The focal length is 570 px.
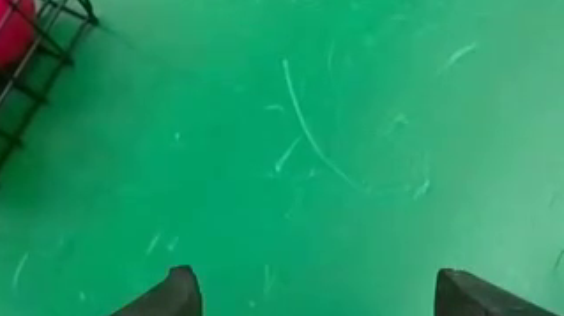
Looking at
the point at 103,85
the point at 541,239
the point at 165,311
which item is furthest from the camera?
the point at 103,85

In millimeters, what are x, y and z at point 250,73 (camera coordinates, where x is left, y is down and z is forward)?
(16, -41, 285)

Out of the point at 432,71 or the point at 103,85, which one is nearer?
the point at 432,71

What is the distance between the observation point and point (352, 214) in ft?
0.846

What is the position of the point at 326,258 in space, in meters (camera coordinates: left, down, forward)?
(-0.020, 0.045, 0.254)

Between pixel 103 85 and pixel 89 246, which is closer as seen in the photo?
pixel 89 246

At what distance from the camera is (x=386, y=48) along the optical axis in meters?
0.277

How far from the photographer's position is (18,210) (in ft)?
0.938

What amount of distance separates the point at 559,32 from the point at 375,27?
0.083m

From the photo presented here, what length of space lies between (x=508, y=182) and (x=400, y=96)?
0.202ft

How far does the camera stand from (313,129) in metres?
0.272

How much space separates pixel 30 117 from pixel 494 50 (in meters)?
0.233

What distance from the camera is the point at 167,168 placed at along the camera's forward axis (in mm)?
279

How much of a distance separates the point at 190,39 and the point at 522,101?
163 millimetres

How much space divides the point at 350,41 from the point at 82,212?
15.6 cm

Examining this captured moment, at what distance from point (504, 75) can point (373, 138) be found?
6.5cm

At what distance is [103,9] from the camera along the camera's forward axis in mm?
310

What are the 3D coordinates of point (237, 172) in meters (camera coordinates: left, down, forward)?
(0.021, 0.007, 0.272)

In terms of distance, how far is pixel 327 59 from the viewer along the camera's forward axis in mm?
280

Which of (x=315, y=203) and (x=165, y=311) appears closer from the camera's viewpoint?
(x=165, y=311)

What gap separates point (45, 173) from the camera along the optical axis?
289 millimetres

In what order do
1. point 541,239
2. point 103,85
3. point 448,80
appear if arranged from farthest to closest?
point 103,85 > point 448,80 > point 541,239

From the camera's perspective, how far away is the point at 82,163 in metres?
0.287
